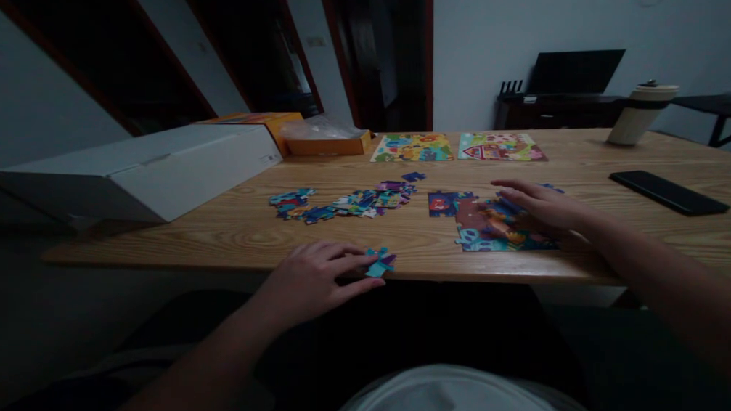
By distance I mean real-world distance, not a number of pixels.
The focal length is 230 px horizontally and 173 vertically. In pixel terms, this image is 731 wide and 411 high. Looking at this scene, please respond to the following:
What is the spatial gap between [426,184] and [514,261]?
273mm

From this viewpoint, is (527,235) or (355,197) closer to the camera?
(527,235)

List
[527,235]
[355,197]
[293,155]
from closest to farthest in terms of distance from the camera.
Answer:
1. [527,235]
2. [355,197]
3. [293,155]

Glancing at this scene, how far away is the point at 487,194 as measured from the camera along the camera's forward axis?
412 millimetres

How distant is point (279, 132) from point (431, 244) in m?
0.62

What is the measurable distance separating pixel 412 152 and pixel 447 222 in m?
0.38

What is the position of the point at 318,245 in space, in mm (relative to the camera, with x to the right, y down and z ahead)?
(-55, 66, 306)

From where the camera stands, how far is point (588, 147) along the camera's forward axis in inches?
21.51

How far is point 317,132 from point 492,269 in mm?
581

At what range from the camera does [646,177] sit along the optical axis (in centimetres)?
36.7

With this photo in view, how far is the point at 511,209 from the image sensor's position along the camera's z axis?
365 millimetres

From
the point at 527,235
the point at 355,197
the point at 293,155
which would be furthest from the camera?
the point at 293,155

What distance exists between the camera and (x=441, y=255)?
11.99 inches

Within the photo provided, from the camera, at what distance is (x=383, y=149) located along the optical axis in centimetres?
71.8

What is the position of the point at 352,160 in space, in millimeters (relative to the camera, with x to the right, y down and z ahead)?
(-32, -167, 662)

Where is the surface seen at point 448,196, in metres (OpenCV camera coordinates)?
(0.163, -0.023, 0.428)

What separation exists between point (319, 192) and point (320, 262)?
0.898ft

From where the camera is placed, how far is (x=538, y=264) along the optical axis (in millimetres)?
260

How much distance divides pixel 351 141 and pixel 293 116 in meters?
0.22

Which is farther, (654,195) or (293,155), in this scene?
(293,155)

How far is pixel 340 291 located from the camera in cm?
26.8

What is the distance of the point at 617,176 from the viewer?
0.39 metres
